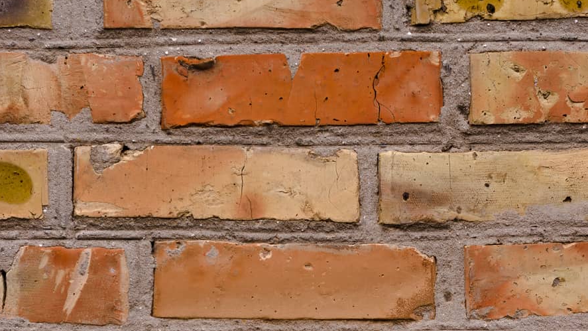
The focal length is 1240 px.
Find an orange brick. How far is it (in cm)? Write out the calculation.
Position in the image: (291, 282)
Edge pixels: (156, 280), (433, 284)
Apparent size = sqrt((433 - 156)^2 + (284 - 280)^2) = 277 px
Real size: about 24.7 cm
Distance = focal length * real size / apparent size = 1240 * 24.7 / 277 = 110.6 cm
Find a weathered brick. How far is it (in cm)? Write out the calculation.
Position in the image: (217, 183)
Edge pixels: (75, 179), (357, 185)
Apparent size = sqrt((357 - 75)^2 + (185 - 179)^2) = 282 px
Real size: about 25.0 cm
Distance = focal length * real size / apparent size = 1240 * 25.0 / 282 = 109.9 cm
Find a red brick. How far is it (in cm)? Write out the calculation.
Position in the image: (303, 89)
Edge pixels: (163, 93), (441, 86)
Apparent size = sqrt((441 - 163)^2 + (93 - 86)^2) = 278 px
Real size: about 24.6 cm
Distance = focal length * real size / apparent size = 1240 * 24.6 / 278 = 109.7 cm
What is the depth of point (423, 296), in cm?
110.3
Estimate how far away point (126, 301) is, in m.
1.10
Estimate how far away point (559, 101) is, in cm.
110.2
